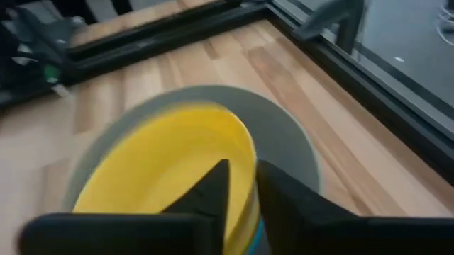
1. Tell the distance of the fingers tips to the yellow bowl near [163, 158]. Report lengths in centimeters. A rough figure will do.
6 cm
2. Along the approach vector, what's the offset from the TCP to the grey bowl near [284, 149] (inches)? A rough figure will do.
2 in
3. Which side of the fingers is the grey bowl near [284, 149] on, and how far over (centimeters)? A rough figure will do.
right by 3 cm
